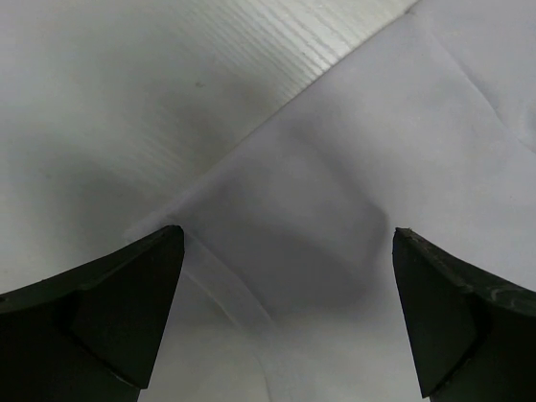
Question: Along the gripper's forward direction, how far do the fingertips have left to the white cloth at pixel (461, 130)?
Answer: 1.5 in

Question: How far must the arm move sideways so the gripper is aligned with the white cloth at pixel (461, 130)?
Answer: 2.9 in right

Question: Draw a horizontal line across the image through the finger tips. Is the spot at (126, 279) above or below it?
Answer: below

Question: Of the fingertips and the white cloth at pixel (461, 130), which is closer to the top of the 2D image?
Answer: the white cloth at pixel (461, 130)

